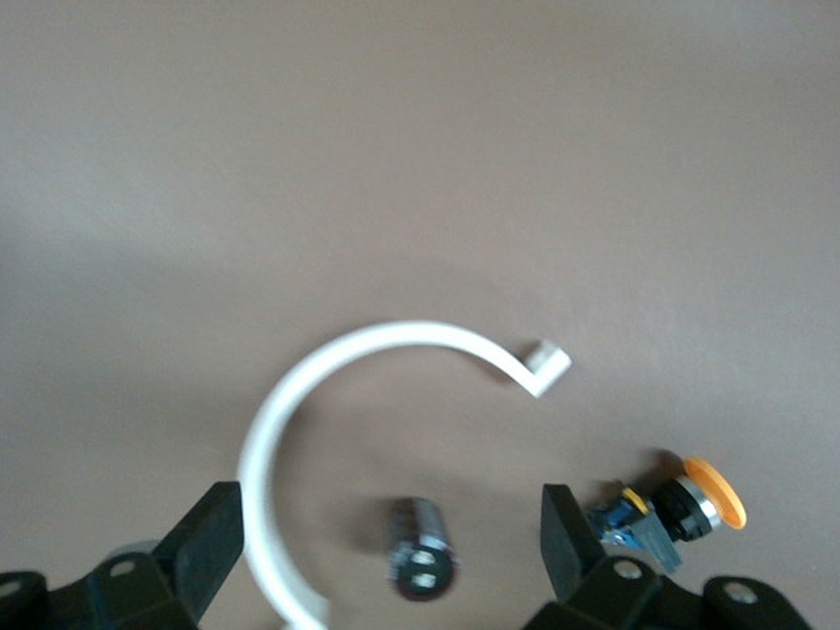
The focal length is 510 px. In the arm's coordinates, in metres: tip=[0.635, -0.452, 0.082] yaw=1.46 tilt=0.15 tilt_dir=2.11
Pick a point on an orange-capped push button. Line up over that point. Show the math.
Orange-capped push button: at (683, 502)
Going straight down, the gripper lands at: (381, 446)
Offset right in the picture ≈ 0.142 m
Offset up in the picture ≈ -0.026 m
Picture right, in the arm's axes = (cos(yaw), sin(yaw)) = (cos(1.46), sin(1.46)) = (0.111, 0.994)
Picture up, in the arm's axes = (-sin(yaw), cos(yaw)) = (-0.994, 0.111)
Move = offset right · picture right + offset up · picture up = 0.142 · (0.111, 0.994) + (-0.026) · (-0.994, 0.111) = (0.042, 0.138) m
Goal = tip + move = (0.635, -0.452) + (0.042, 0.138) = (0.677, -0.314) m
Length of the move = √(0.042² + 0.138²) = 0.144 m
Lined up before moving (within 0.02 m)? 0.144 ≥ 0.02, so no
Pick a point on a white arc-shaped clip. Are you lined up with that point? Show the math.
White arc-shaped clip: at (318, 368)
Going straight down, the gripper lands at: (381, 446)
Offset right in the picture ≈ -0.029 m
Offset up in the picture ≈ 0.041 m
Picture right, in the arm's axes = (cos(yaw), sin(yaw)) = (cos(1.46), sin(1.46)) = (0.111, 0.994)
Picture up, in the arm's axes = (-sin(yaw), cos(yaw)) = (-0.994, 0.111)
Move = offset right · picture right + offset up · picture up = -0.029 · (0.111, 0.994) + 0.041 · (-0.994, 0.111) = (-0.044, -0.024) m
Goal = tip + move = (0.635, -0.452) + (-0.044, -0.024) = (0.591, -0.476) m
Length of the move = √((-0.044)² + (-0.024)²) = 0.050 m
Lined up (within 0.02 m)? 0.050 ≥ 0.02, so no
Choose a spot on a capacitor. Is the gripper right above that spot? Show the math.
Capacitor: at (420, 550)
Going straight down, the gripper lands at: (381, 446)
Offset right in the picture ≈ 0.014 m
Offset up in the picture ≈ -0.034 m
Picture right, in the arm's axes = (cos(yaw), sin(yaw)) = (cos(1.46), sin(1.46)) = (0.111, 0.994)
Picture up, in the arm's axes = (-sin(yaw), cos(yaw)) = (-0.994, 0.111)
Move = offset right · picture right + offset up · picture up = 0.014 · (0.111, 0.994) + (-0.034) · (-0.994, 0.111) = (0.035, 0.010) m
Goal = tip + move = (0.635, -0.452) + (0.035, 0.010) = (0.670, -0.442) m
Length of the move = √(0.035² + 0.010²) = 0.036 m
Lined up (within 0.02 m)? 0.036 ≥ 0.02, so no
